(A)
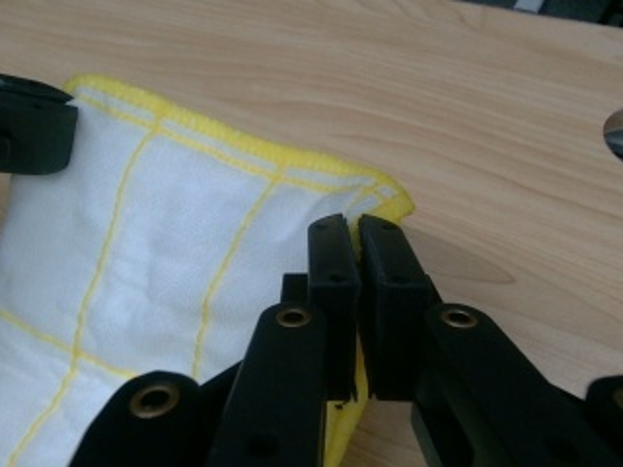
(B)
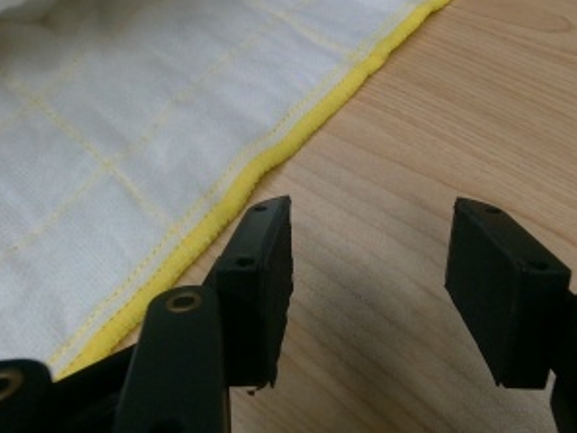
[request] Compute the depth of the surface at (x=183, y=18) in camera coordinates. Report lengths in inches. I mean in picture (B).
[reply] Around 7.1 inches
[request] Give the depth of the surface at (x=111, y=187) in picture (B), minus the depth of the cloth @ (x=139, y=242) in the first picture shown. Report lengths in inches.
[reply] 0.8 inches
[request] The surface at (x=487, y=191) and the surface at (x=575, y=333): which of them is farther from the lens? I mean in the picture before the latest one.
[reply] The surface at (x=487, y=191)
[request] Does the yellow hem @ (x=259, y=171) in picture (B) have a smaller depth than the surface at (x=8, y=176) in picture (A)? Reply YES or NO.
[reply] YES
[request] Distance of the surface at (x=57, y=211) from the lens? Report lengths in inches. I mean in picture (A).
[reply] Around 5.2 inches
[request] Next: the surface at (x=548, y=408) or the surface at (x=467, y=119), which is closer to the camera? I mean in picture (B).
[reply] The surface at (x=548, y=408)
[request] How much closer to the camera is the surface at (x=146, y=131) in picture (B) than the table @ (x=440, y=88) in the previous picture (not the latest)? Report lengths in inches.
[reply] 3.4 inches
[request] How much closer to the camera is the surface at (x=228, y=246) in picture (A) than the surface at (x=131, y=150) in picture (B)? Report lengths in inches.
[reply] 1.5 inches
